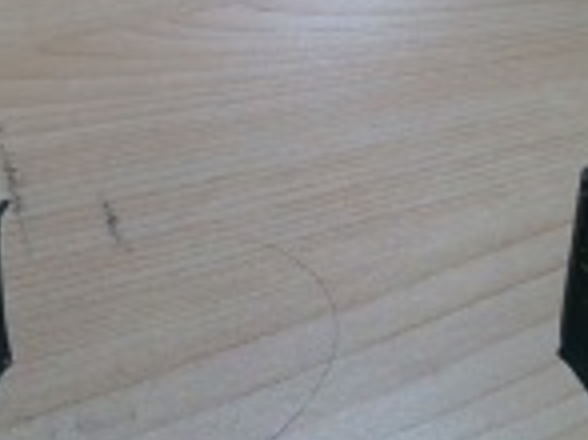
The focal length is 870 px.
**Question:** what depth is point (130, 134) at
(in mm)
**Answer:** 219mm

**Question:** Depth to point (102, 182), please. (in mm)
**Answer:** 208mm

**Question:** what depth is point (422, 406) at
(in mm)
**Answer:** 189mm

